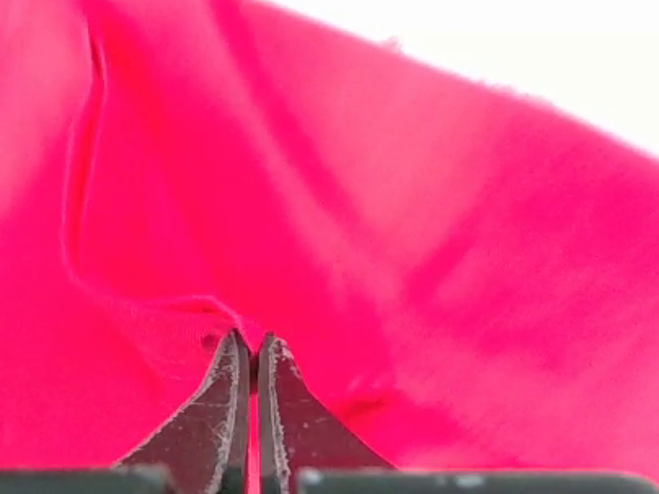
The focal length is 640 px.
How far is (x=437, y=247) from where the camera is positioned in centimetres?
18.5

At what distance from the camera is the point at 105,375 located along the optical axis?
0.177 m

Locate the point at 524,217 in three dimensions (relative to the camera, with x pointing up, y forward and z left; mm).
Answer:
(8, 186, -54)

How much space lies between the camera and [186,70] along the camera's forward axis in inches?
7.27

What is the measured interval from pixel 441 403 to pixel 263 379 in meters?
0.079

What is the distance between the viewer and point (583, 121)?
18.9 cm

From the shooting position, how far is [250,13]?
0.635 feet

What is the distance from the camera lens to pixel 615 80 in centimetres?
19.7

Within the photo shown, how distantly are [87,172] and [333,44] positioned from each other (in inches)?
3.26

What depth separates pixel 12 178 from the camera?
182mm

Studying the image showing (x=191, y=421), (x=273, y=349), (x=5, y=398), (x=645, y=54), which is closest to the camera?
(x=191, y=421)

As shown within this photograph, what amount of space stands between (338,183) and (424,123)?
0.101ft

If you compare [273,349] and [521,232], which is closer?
[273,349]

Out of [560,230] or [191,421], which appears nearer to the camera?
[191,421]

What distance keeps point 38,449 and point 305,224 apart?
0.101m

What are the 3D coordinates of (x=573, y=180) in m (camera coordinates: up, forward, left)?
(0.019, 0.187, -0.068)

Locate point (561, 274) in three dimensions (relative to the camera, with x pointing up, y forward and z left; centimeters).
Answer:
(-0.8, 18.5, -6.4)

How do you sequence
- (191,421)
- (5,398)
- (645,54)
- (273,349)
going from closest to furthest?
(191,421) < (273,349) < (5,398) < (645,54)

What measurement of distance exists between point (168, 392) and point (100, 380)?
20 mm

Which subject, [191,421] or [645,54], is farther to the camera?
[645,54]

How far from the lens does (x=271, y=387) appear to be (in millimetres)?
109

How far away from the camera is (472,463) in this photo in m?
0.177

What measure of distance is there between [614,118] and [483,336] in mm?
76
